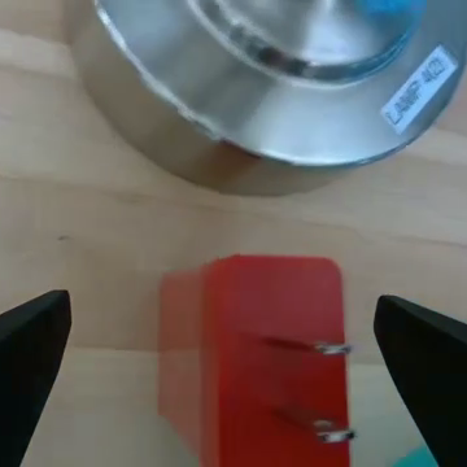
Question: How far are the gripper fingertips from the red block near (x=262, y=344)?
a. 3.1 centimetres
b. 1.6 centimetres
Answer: a

